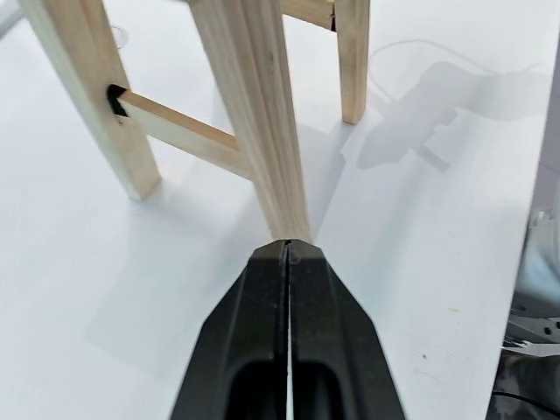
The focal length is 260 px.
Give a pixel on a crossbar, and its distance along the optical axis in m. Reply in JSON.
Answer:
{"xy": [180, 132], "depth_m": 0.174}

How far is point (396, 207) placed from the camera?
0.28m

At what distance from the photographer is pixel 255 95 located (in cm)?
11.0

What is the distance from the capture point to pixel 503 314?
0.24 metres

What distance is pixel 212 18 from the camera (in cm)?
9.0

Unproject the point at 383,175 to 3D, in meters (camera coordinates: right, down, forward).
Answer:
(0.108, -0.060, 0.291)

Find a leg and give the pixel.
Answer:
(259, 122)

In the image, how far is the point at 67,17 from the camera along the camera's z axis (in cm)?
14.6

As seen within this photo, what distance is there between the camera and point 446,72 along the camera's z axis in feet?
1.15

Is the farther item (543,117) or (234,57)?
(543,117)

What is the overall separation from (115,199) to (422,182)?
324 mm

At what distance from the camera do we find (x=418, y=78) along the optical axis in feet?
1.13

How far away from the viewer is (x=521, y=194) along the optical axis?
0.29 metres

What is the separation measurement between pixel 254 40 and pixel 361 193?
0.21 meters

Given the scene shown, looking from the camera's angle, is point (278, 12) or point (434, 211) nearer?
point (278, 12)

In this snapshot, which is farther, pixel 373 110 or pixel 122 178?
pixel 373 110

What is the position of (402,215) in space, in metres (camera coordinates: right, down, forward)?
(0.120, -0.014, 0.274)

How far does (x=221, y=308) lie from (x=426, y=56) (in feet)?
1.45

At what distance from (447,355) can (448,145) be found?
8.92 inches
